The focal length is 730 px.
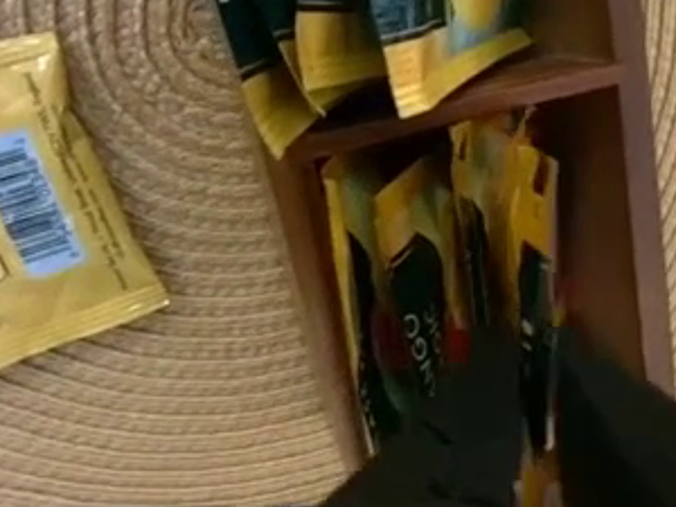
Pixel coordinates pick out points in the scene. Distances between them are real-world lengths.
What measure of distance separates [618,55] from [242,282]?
10.4cm

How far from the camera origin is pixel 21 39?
162 millimetres

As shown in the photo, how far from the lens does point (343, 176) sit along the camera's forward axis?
117 mm

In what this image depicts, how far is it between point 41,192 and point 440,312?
3.64 inches

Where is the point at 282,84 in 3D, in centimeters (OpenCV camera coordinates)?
(-0.7, -2.4, 10.4)

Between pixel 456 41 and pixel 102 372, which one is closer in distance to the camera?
pixel 456 41

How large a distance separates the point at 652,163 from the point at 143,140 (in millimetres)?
113

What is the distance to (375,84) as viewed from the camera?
0.113 metres

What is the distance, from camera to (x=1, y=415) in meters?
0.185

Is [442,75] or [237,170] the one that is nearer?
[442,75]

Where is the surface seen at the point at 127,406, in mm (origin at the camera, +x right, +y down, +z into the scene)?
(-50, 37, 190)

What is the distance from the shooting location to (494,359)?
9.0 centimetres

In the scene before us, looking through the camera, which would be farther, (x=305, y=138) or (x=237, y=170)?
(x=237, y=170)

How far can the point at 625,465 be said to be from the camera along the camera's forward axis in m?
0.067

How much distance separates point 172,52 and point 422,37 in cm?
7.7

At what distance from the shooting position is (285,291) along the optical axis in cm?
19.1

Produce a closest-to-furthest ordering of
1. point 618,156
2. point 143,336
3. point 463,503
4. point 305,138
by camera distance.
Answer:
point 463,503 < point 305,138 < point 618,156 < point 143,336

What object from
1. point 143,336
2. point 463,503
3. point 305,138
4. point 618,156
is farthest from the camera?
point 143,336

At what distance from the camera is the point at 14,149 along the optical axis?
0.164 meters

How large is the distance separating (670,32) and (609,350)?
0.300 ft

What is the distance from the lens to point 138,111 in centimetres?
17.2

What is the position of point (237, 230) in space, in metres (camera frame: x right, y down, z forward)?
(-0.023, -0.006, 0.184)

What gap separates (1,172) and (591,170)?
12.3 centimetres
